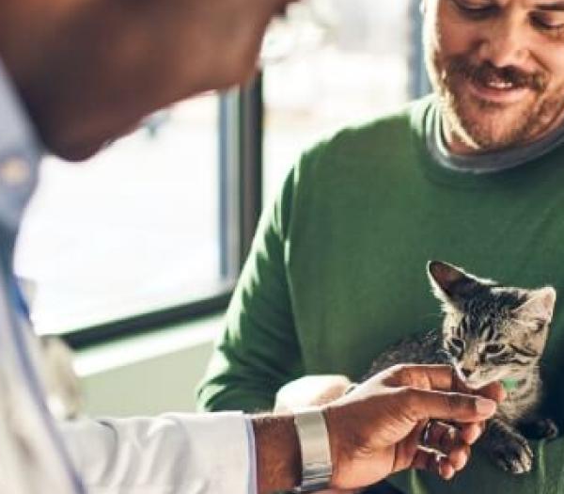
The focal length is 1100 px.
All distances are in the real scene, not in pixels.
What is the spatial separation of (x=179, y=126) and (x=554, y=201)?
1.76 meters

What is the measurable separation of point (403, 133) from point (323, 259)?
21 centimetres

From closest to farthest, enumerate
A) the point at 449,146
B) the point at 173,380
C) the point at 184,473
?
1. the point at 184,473
2. the point at 449,146
3. the point at 173,380

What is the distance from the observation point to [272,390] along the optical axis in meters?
1.43

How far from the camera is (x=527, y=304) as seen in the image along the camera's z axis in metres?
1.23

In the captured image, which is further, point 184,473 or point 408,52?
point 408,52

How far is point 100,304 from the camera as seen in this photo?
2627mm

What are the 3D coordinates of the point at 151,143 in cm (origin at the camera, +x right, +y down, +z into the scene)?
(-34, -27, 285)

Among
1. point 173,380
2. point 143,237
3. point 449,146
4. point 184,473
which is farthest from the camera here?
point 143,237

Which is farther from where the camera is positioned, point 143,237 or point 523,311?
point 143,237

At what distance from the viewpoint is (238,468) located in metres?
1.14

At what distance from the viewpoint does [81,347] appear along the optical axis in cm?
246

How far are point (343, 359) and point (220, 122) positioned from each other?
1556mm

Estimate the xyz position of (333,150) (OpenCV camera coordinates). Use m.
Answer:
(0.07, -0.13, 1.48)

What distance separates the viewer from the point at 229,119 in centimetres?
280

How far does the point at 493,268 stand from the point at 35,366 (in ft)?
2.50

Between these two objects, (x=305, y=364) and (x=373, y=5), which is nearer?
(x=305, y=364)

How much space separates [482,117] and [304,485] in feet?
1.59

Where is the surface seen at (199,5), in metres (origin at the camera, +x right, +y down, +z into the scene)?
(-0.04, -0.13, 0.58)

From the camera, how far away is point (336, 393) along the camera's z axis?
4.23 feet

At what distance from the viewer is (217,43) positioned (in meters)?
0.61

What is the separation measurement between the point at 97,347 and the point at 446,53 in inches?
54.3

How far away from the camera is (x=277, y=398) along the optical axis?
1.36m
